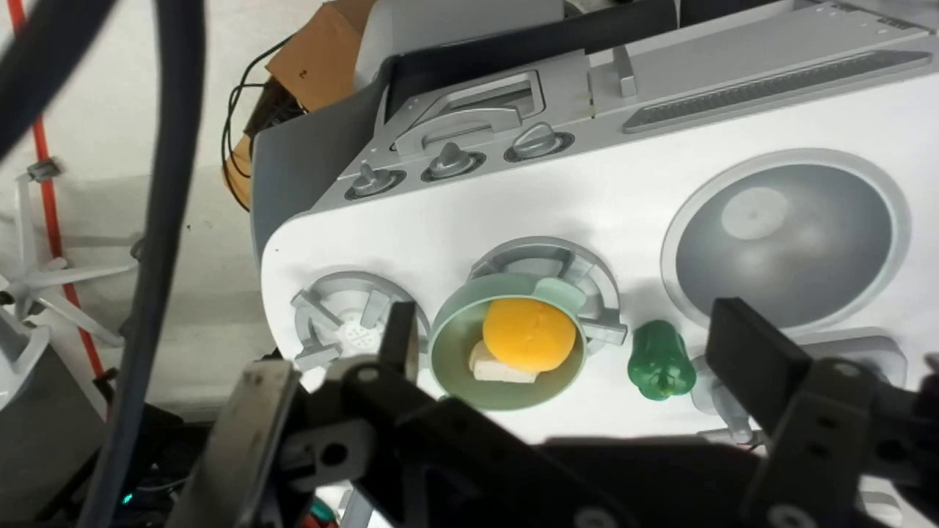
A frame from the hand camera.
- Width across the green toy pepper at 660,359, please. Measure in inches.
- 1.9 in
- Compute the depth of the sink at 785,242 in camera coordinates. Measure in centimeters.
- 41.1 cm
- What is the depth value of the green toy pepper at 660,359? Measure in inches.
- 16.2 in
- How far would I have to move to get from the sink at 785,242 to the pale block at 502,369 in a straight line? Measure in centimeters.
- 23.7 cm
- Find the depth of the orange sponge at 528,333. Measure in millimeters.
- 378 mm
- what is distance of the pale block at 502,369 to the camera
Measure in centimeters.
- 41.5 cm
